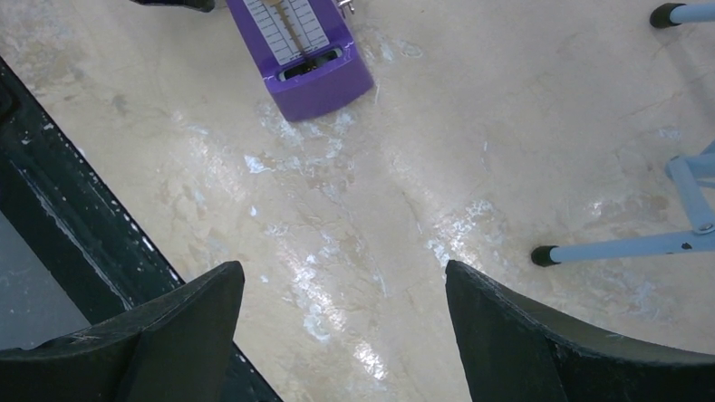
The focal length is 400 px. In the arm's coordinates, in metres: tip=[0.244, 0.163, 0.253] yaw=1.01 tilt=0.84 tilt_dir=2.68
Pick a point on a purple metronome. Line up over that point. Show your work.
Purple metronome: pixel (294, 31)
Spot straight below the gripper: (371, 253)
Offset right in the image ≈ -0.048 m
Offset up in the image ≈ 0.163 m
Image right, in the arm's axes = (cos(yaw), sin(yaw)) = (cos(1.01), sin(1.01)) = (0.532, 0.847)
Image up, in the arm's axes = (-sin(yaw), cos(yaw)) = (-0.847, 0.532)
Move = offset right × image right + offset up × image up = -0.048 × (0.532, 0.847) + 0.163 × (-0.847, 0.532) = (-0.164, 0.046) m
Target = tip + move = (0.244, 0.163) + (-0.164, 0.046) = (0.080, 0.209) m
Distance to move = √((-0.164)² + 0.046²) = 0.170 m
Lined up already (within 0.02 m)? 0.170 ≥ 0.02, so no
